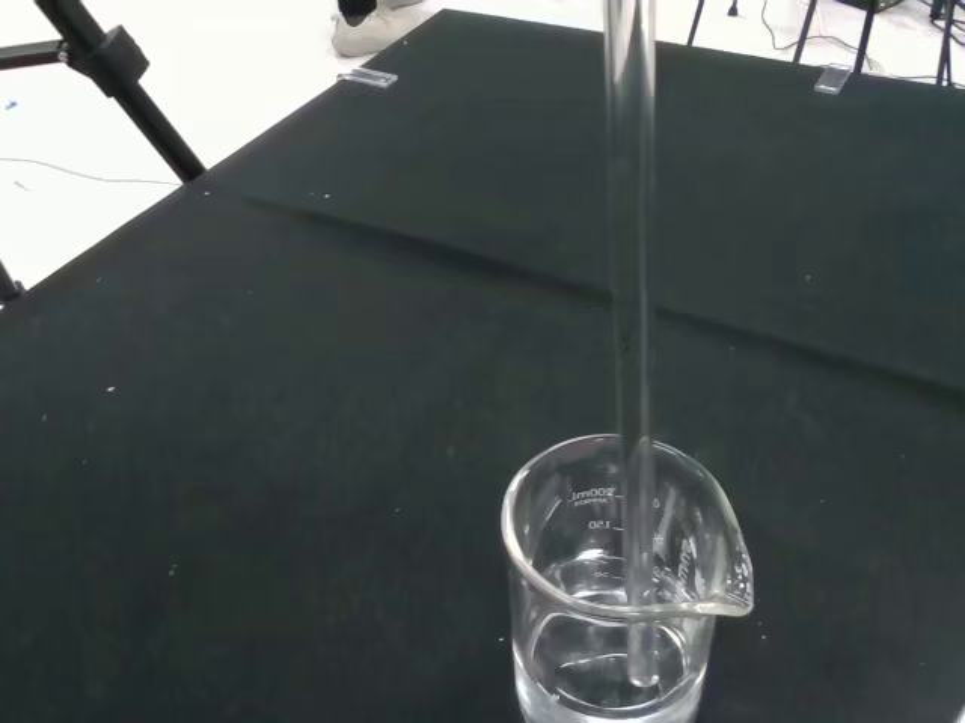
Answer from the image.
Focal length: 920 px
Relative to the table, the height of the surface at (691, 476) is 3.7 inches.
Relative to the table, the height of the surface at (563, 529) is 2.4 inches.
